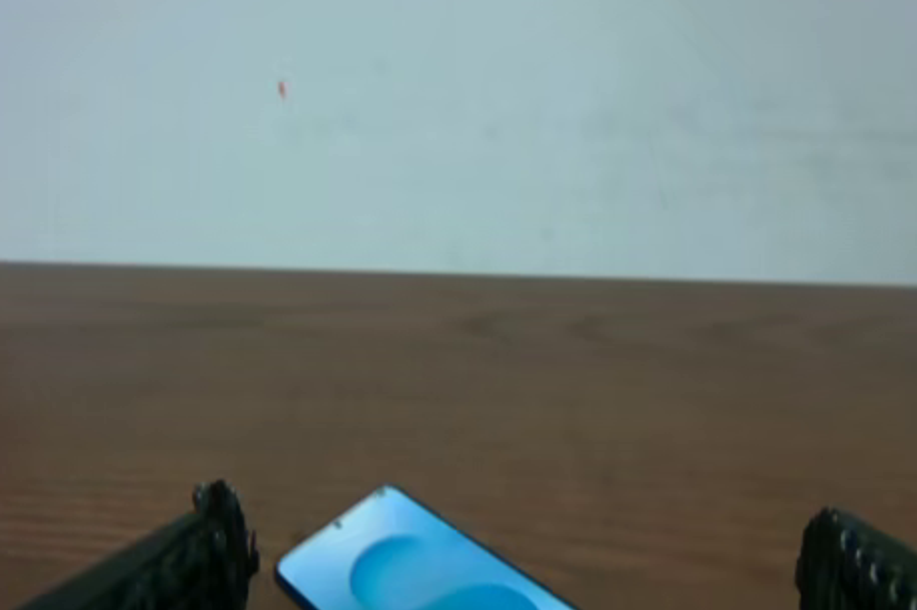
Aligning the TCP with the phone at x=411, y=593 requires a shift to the left.
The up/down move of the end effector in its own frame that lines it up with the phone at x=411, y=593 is 7 inches down.
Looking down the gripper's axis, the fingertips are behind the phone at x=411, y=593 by 5 inches.
